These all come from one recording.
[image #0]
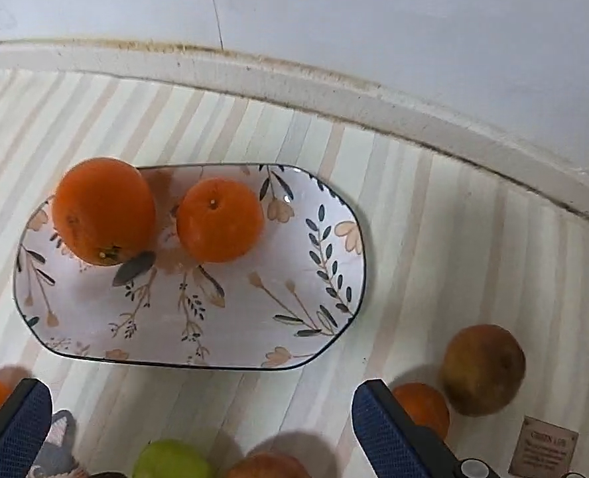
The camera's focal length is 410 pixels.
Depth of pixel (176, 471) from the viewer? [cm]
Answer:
Depth: 21.4 centimetres.
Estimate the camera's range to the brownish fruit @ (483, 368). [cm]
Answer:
About 24.2 centimetres from the camera.
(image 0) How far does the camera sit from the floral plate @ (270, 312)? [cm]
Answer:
Depth: 29.4 centimetres.
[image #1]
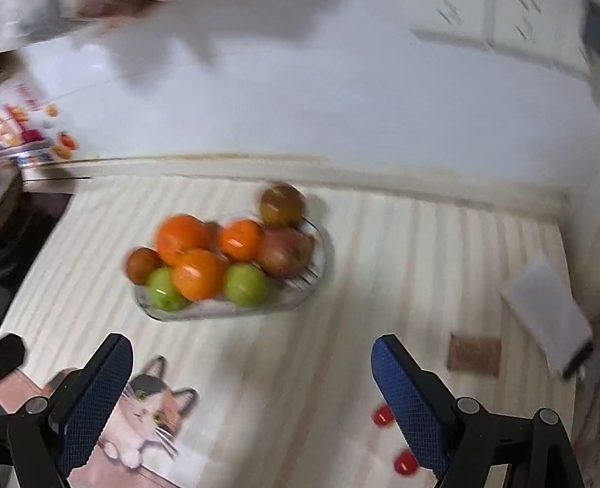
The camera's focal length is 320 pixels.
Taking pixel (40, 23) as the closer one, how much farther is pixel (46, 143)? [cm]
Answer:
Looks like 39.1 centimetres.
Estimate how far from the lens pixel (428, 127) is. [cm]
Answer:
Estimated at 38.5 centimetres.
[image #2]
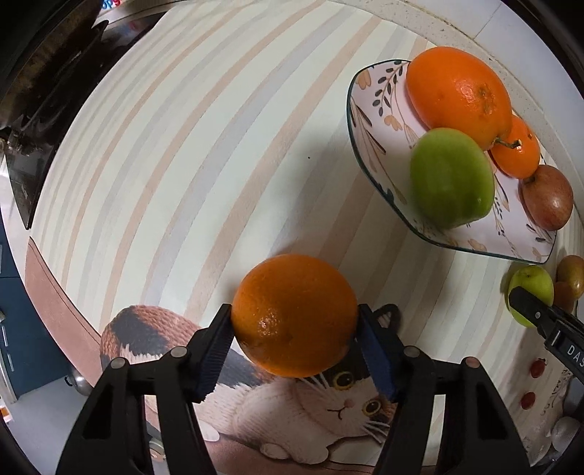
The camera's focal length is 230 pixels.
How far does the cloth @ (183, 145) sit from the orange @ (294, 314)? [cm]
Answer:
~14.6 centimetres
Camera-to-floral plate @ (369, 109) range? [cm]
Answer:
Looks like 12.8 centimetres.
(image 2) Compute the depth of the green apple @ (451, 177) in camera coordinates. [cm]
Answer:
Maybe 8.9 centimetres.
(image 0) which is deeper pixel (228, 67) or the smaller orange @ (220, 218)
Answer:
My answer is pixel (228, 67).
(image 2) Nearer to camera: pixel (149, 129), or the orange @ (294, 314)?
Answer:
Looks like the orange @ (294, 314).
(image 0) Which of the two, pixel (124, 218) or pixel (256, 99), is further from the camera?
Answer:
Pixel (256, 99), I'd say.
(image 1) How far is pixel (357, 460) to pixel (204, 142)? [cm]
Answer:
Around 51.6 centimetres.
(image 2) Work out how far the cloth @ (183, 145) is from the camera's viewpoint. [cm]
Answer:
Around 14.4 centimetres.
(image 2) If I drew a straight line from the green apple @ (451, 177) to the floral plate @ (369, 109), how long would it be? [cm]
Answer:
My estimate is 7.6 centimetres.
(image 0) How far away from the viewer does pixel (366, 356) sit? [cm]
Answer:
The camera is 29.4 centimetres from pixel (366, 356).
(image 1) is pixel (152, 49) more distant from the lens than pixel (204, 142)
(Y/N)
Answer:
N.
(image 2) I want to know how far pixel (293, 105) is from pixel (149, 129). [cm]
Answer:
12.5 centimetres
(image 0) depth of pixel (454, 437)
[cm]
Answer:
I'd estimate 27.2 centimetres.
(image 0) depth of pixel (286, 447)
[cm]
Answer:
Estimated at 26.6 centimetres.
